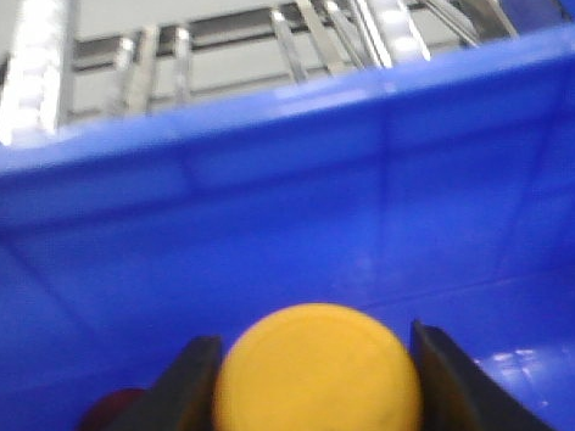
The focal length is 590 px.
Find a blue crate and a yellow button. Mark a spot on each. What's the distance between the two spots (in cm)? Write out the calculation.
Blue crate: at (496, 192), depth ≈ 25.5 cm
Yellow button: at (317, 402), depth ≈ 9.9 cm
Offset in the image plane ≈ 8.7 cm
Depth offset = 25.5 - 9.9 = 15.6 cm
Straight-line distance = sqrt(offset in the image plane^2 + depth offset^2) = sqrt(8.7^2 + 15.6^2) = 17.9 cm
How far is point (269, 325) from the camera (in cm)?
10.8
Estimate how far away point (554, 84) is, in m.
0.213
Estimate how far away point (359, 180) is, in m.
0.231
